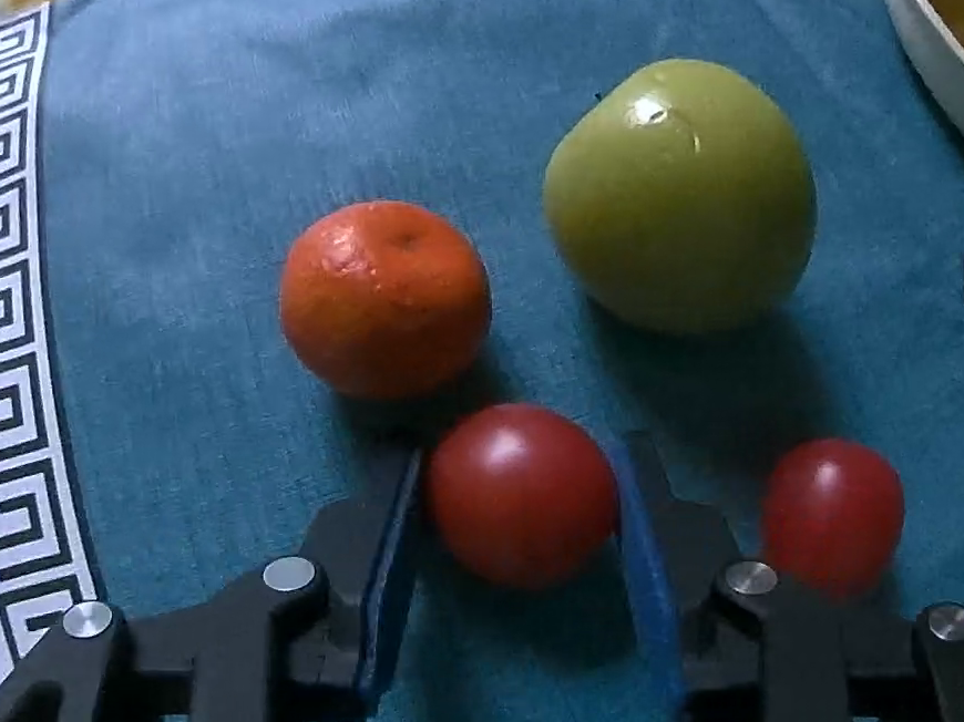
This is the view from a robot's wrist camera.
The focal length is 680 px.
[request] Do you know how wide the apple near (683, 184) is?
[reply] 5.0 cm
